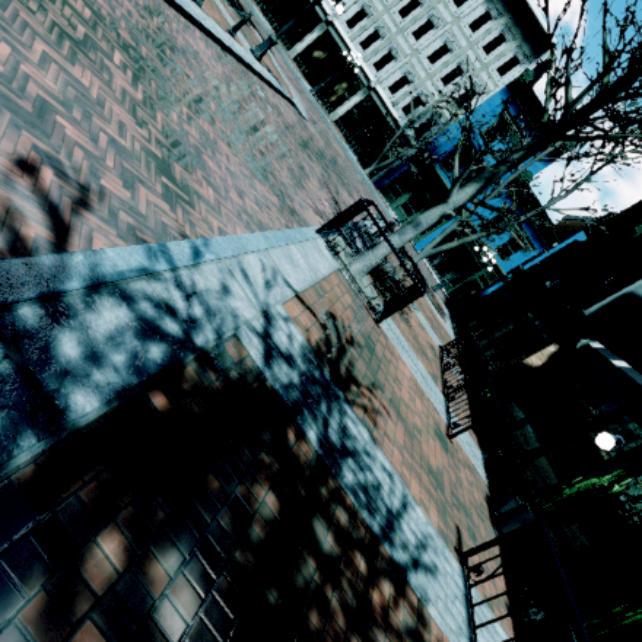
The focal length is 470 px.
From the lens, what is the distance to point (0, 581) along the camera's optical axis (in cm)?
164

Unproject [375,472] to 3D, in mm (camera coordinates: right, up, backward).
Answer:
(558, -1522, -4757)

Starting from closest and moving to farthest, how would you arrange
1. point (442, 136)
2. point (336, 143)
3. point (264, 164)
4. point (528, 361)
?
point (264, 164) → point (528, 361) → point (336, 143) → point (442, 136)

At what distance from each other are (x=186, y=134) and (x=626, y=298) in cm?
1190

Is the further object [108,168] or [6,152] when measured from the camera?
[108,168]

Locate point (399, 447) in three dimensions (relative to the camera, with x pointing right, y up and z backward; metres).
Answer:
(0.98, -1.57, -5.87)

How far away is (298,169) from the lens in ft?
36.9

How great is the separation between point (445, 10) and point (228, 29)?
71.5ft

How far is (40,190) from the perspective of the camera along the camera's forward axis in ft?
10.0

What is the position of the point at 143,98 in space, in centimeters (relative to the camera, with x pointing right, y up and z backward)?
(-205, 258, -540)

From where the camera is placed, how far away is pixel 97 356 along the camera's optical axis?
2494 mm

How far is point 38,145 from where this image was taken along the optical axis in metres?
3.29

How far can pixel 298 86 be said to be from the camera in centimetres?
2483

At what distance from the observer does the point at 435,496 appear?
6.00 meters

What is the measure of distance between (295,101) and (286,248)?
49.2 feet

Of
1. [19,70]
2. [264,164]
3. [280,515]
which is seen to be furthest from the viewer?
[264,164]

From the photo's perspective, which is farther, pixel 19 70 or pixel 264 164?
pixel 264 164

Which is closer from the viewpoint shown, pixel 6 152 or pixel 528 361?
pixel 6 152

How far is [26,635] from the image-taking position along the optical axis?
1.63m

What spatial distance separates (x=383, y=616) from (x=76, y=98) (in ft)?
16.1

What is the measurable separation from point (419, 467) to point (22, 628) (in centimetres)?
512

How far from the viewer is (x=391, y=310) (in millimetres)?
8873

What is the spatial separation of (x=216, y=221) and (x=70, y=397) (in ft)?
11.0
